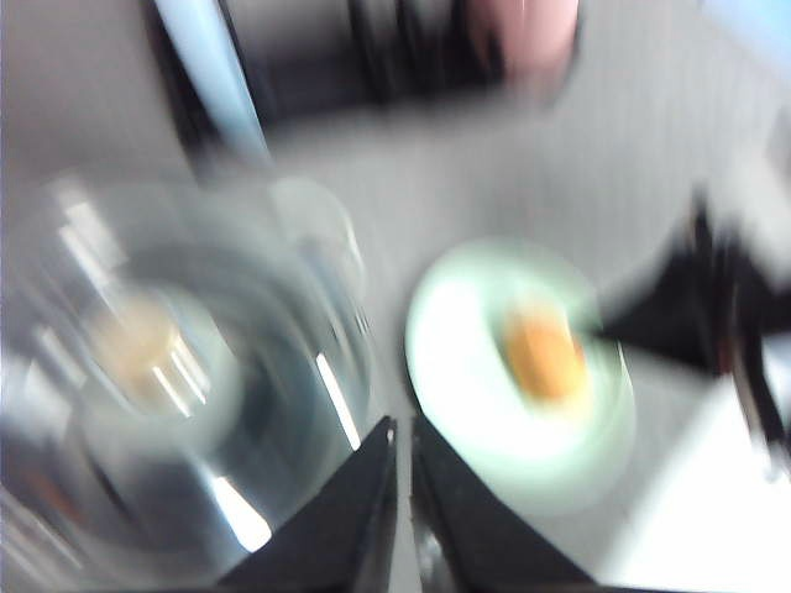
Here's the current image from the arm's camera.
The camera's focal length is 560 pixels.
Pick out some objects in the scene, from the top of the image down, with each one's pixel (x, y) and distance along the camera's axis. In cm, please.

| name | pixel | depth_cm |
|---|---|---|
| light blue object | [198, 31] | 38.4 |
| orange food piece | [544, 357] | 48.4 |
| light green plate | [538, 460] | 49.9 |

